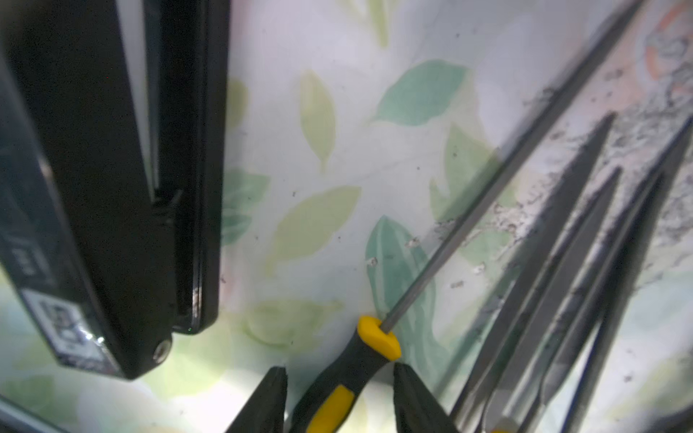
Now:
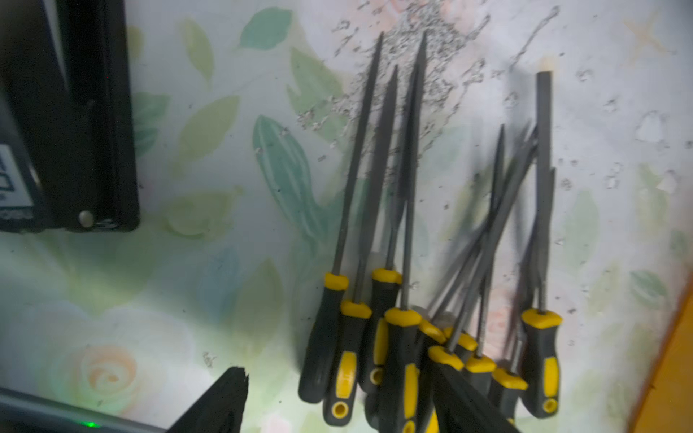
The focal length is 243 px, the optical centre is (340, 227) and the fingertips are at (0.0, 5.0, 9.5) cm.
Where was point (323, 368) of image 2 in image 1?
out of view
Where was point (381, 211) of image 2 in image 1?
[529, 368]
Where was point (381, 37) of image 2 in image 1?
[608, 119]
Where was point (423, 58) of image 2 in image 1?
[677, 159]
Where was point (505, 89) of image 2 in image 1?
out of view
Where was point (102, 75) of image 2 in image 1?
[194, 155]
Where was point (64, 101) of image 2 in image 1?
[146, 211]
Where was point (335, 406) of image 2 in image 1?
out of view
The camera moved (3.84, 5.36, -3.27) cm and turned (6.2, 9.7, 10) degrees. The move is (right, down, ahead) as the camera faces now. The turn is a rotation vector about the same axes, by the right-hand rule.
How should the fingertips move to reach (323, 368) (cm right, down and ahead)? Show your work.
Same point in image 1: out of view, so can't triangulate
Estimated depth ≈ 11.7 cm
Right of the camera ≈ -0.8 cm
Down from the camera ≈ 6.3 cm
Offset = (right, down, depth) − fingertips = (-0.8, 6.3, 11.7) − (0.0, 5.0, 9.5) = (-0.8, 1.3, 2.2) cm
Would the fingertips close on that exact spot? no
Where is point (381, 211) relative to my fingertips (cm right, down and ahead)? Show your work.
Same point in image 1: (529, 368)
Lens distortion: small
Corrected for the turn = (529, 368) rotated by (-6.2, -9.7, -10) degrees = (500, 356)
Disparity in y = 356 − 211 = 145 px
Pixels from centre = 356 − 227 = 129 px
Depth = (focal length × move down − pixels from centre × move ahead) ÷ disparity = (243 × 5.36 − 129 × (-3.27)) ÷ 145 = (1302.48 − (-421.83)) ÷ 145 = 1724.31 ÷ 145 = 11.9 cm
Right of the camera = (x − centre x) × depth ÷ focal length = (381 − 340) × 11.9 ÷ 243 = 2.0 cm
Down from the camera = (y − centre y) × depth ÷ focal length = (211 − 227) × 11.9 ÷ 243 = -0.8 cm
Offset = (right, down, depth) − fingertips = (2.0, -0.8, 11.9) − (0.0, 5.0, 9.5) = (2.0, -5.8, 2.4) cm
Would the fingertips close on that exact spot? no
